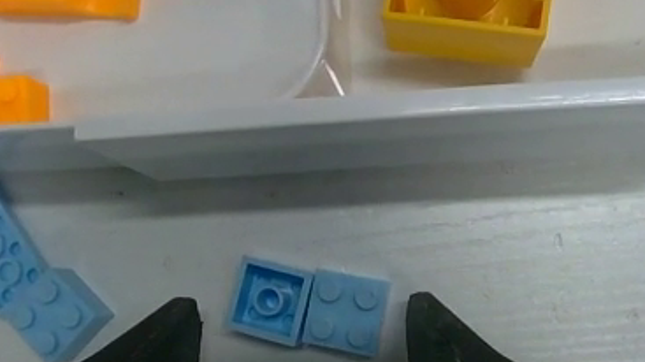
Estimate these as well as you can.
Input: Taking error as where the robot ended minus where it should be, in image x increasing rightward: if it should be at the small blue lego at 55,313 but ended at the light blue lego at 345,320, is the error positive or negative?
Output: positive
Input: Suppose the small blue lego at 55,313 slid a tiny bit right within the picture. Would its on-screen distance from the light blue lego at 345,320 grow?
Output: no
